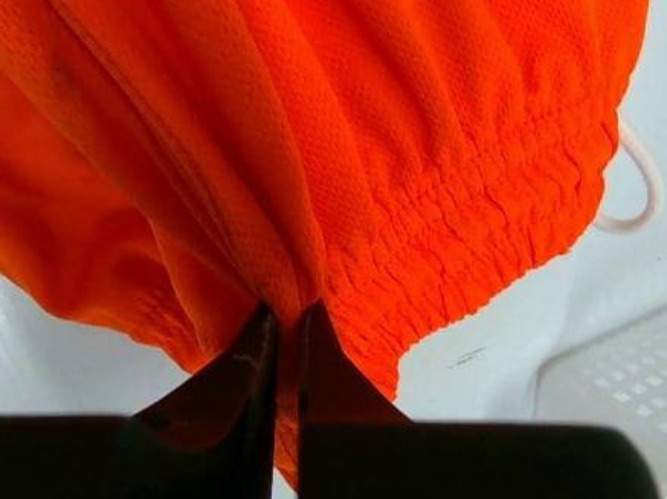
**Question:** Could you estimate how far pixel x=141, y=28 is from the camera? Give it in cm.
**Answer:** ~12.8 cm

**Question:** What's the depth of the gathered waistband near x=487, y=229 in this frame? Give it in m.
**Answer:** ~0.186 m

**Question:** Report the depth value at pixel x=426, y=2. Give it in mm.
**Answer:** ~157 mm

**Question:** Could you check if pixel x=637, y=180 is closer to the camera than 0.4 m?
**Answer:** Yes

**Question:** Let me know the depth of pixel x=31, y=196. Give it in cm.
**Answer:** ~16.9 cm

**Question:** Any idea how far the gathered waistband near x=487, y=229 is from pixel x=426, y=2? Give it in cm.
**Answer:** ~7.0 cm

